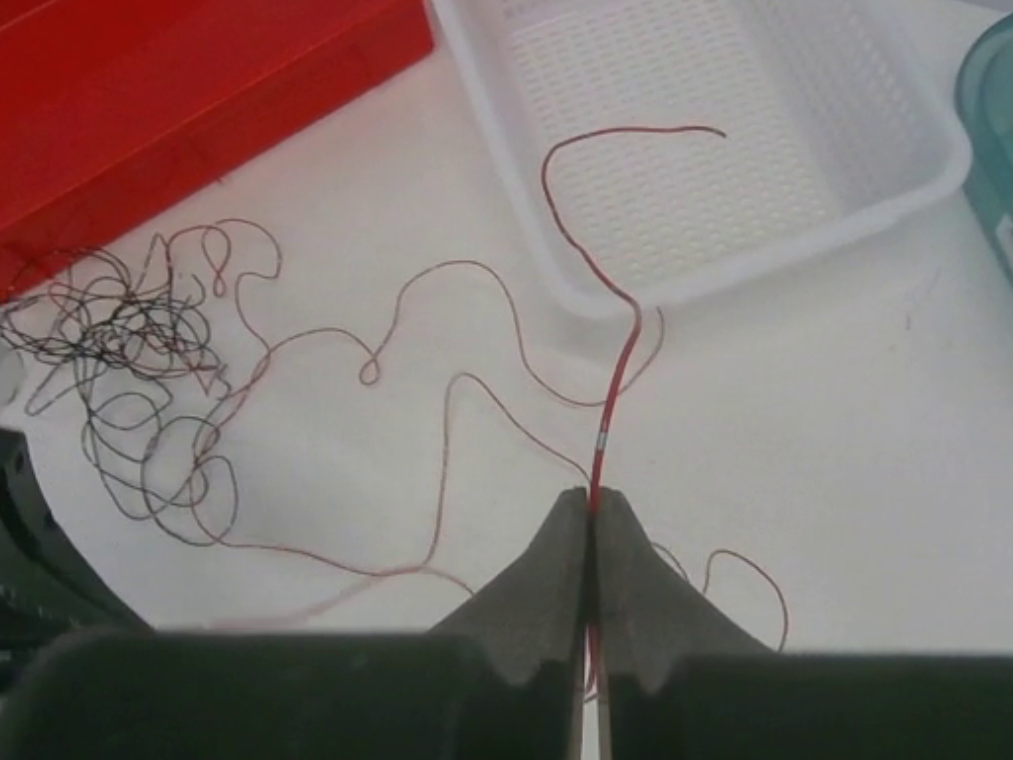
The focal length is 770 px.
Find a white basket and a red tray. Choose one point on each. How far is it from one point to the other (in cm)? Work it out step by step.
White basket: pixel (765, 42), depth ≈ 59.5 cm
Red tray: pixel (129, 70), depth ≈ 64.5 cm
Difference in the image plane ≈ 52.7 cm
Depth difference = 64.5 - 59.5 = 5.0 cm
Total distance = sqrt(difference in the image plane^2 + depth difference^2) = sqrt(52.7^2 + 5.0^2) = 52.9 cm
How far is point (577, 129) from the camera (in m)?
0.59
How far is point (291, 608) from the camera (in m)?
0.49
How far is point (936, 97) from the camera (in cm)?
46.6
